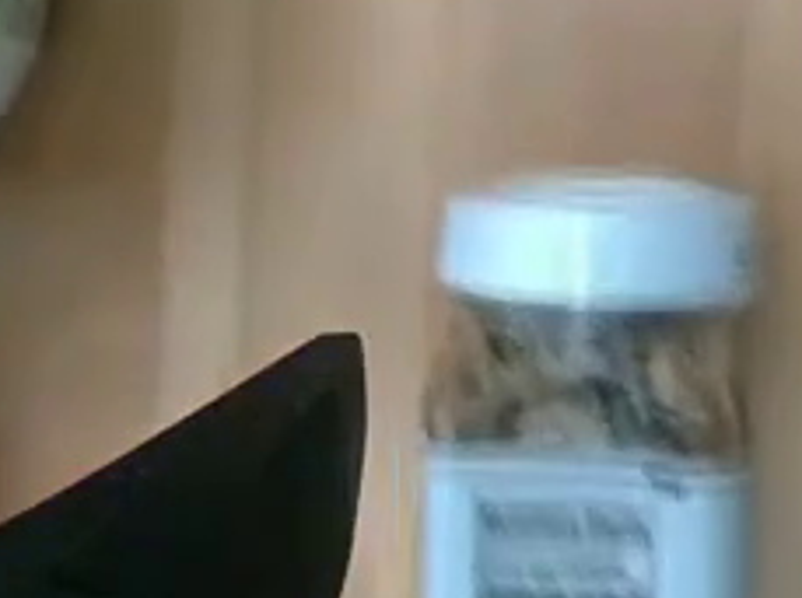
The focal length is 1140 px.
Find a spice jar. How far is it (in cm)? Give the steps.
Pixel: (586, 400)
Edges: (427, 493), (746, 497)
Span in pixels = sqrt((746 - 427)^2 + (497 - 493)^2) = 319 px
Physical span ≈ 4.0 cm
Depth = focal length * physical span / span in pixels = 1140 * 4.0 / 319 = 14.3 cm
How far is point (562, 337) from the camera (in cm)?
14.3
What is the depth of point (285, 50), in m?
0.186
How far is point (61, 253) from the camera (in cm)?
19.4
